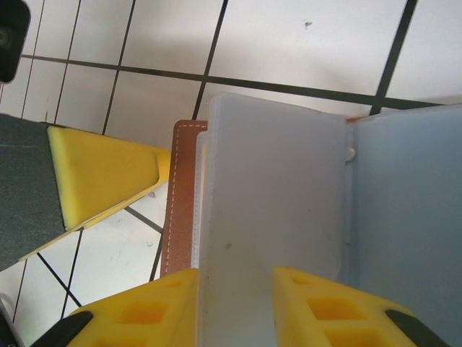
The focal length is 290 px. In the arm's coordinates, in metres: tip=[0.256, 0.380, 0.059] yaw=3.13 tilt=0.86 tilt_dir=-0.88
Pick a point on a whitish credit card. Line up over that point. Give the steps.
Whitish credit card: pixel (271, 210)
Going straight down, the gripper lands at: (237, 281)
Offset right in the picture ≈ 0.011 m
Offset up in the picture ≈ 0.023 m
Picture right, in the arm's axes = (cos(yaw), sin(yaw)) = (cos(3.13), sin(3.13)) = (-1.000, 0.012)
Picture up, in the arm's axes = (-sin(yaw), cos(yaw)) = (-0.012, -1.000)
Move = offset right × picture right + offset up × picture up = 0.011 × (-1.000, 0.012) + 0.023 × (-0.012, -1.000) = (-0.011, -0.023) m
Goal = tip + move = (0.256, 0.380) + (-0.011, -0.023) = (0.245, 0.357) m
Length of the move = √((-0.011)² + (-0.023)²) = 0.025 m
Already lined up (within 0.02 m)? 0.025 ≥ 0.02, so no
